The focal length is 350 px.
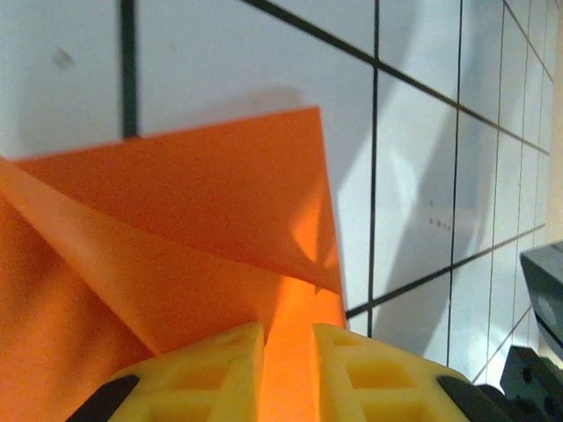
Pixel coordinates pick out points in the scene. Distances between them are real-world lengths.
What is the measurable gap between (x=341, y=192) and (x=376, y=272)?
44 millimetres

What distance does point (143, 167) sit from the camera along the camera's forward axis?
73 mm

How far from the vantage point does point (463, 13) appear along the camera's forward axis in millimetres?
210

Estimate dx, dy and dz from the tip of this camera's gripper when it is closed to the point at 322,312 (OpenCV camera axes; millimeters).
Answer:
(13, -1, 24)

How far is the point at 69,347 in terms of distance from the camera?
6.4 cm

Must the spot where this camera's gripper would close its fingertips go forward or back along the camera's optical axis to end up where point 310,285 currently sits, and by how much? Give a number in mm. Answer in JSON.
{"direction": "forward", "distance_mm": 18}

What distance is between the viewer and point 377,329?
0.153m

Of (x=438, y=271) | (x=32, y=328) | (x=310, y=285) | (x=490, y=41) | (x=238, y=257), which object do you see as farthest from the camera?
(x=490, y=41)

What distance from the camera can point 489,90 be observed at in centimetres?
25.9

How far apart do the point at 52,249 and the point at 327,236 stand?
8.2 cm

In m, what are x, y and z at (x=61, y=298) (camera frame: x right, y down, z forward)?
(-0.040, 0.016, 0.063)

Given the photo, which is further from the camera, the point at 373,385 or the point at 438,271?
the point at 438,271

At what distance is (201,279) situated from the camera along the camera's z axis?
0.081m

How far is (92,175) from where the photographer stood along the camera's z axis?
6.7cm

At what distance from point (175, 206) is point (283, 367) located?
5.8 cm

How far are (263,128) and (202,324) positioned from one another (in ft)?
0.176

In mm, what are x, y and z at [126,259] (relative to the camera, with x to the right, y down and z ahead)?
(-31, 9, 69)

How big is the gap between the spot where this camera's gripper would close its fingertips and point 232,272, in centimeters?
2.4

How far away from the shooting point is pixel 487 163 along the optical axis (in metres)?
0.265

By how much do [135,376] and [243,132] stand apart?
2.41 inches

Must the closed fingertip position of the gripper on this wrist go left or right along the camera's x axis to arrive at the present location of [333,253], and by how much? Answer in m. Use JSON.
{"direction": "right", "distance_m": 0.018}

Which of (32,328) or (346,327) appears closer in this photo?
(32,328)

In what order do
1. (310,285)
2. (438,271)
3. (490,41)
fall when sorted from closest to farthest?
1. (310,285)
2. (438,271)
3. (490,41)

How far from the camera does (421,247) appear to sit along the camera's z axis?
0.598ft

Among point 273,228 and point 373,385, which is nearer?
point 373,385

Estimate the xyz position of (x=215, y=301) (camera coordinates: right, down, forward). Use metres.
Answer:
(-0.016, 0.021, 0.084)

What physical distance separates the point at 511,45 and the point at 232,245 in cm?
33.9
